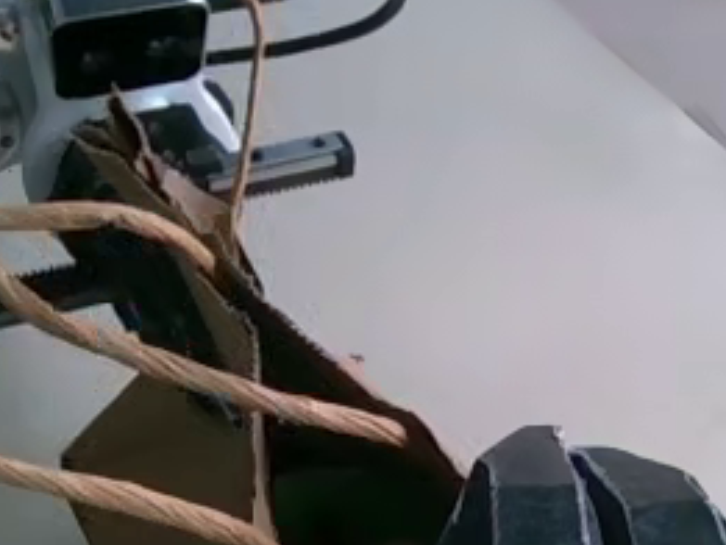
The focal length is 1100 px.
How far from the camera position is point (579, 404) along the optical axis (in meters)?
0.367

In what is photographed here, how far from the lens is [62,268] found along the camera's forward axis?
0.287 meters

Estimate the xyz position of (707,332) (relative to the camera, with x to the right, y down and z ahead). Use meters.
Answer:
(0.124, 0.022, 0.384)

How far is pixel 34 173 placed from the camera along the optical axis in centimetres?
34.5

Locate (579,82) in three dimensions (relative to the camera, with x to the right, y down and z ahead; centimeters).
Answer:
(10.7, -9.3, 53.6)

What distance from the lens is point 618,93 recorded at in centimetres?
52.0

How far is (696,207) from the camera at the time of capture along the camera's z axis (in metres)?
0.441

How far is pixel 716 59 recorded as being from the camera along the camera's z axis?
1.746ft

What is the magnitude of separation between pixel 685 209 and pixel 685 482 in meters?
0.381

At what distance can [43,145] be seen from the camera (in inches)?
13.43

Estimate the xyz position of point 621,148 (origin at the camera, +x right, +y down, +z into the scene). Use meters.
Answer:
(0.115, -0.055, 0.483)

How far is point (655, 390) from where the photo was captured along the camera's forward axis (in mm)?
366

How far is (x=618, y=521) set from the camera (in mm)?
73
